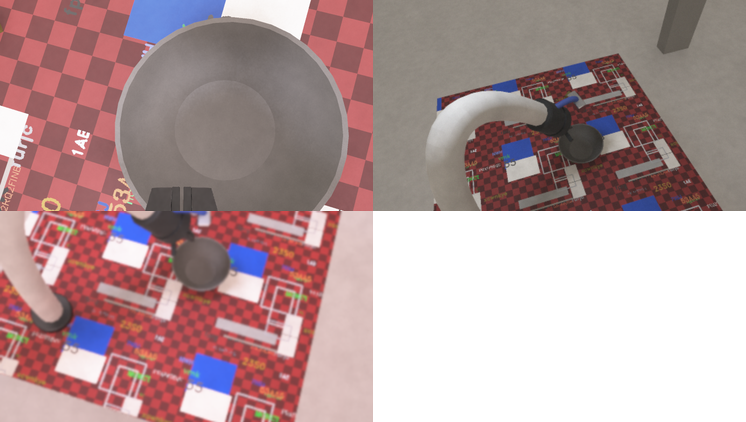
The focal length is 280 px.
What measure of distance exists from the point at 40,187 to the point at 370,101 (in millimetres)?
247

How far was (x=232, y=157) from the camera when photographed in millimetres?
198

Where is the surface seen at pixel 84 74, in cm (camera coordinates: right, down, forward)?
(-7.8, -2.4, 21.6)

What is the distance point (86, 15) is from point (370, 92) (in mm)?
217

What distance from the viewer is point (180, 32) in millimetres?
169

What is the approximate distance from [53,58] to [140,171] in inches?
4.64

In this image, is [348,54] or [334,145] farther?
[348,54]

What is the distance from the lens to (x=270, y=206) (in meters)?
0.174

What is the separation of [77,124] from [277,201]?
0.494 ft

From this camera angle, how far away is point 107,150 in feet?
0.688

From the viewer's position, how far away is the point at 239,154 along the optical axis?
198 millimetres

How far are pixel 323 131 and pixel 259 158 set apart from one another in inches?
1.84

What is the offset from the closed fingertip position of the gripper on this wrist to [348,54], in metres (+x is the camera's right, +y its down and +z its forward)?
(0.117, -0.063, 0.118)

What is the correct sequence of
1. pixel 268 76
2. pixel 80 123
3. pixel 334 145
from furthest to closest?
1. pixel 80 123
2. pixel 268 76
3. pixel 334 145

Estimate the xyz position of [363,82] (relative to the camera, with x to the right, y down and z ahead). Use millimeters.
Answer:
(125, -16, 199)

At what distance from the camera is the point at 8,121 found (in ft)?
0.715

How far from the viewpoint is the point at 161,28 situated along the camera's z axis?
0.215m

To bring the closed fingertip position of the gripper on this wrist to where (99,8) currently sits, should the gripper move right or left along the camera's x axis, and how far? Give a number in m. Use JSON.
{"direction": "left", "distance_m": 0.066}

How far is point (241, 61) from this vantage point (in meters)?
0.192

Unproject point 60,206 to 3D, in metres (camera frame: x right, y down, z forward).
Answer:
(-0.093, 0.075, 0.209)

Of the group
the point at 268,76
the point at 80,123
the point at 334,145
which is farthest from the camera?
the point at 80,123

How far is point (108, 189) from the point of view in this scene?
0.207 metres

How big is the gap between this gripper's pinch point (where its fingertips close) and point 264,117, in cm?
12.9

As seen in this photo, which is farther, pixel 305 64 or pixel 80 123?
pixel 80 123

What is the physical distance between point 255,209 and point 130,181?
80mm

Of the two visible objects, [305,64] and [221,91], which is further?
[221,91]
